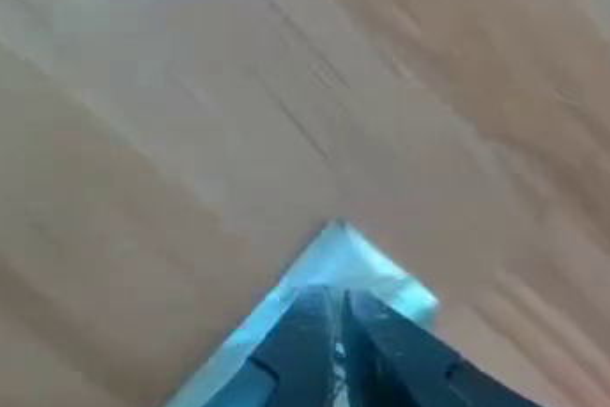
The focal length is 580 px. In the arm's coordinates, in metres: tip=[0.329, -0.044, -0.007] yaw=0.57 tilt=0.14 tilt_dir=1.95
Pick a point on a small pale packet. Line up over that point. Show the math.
Small pale packet: pixel (352, 269)
Where the gripper would land: (335, 291)
Offset right in the picture ≈ 0.003 m
Offset up in the picture ≈ 0.004 m
Picture right, in the arm's axes = (cos(yaw), sin(yaw)) = (cos(0.57), sin(0.57)) = (0.842, 0.540)
Picture up, in the arm's axes = (-sin(yaw), cos(yaw)) = (-0.540, 0.842)
Move = offset right · picture right + offset up · picture up = 0.003 · (0.842, 0.540) + 0.004 · (-0.540, 0.842) = (0.000, 0.005) m
New position = tip + move = (0.329, -0.044) + (0.000, 0.005) = (0.329, -0.039) m
Distance to move = √(0.000² + 0.005²) = 0.005 m
Already lined up (within 0.02 m)? 0.005 < 0.02, so yes
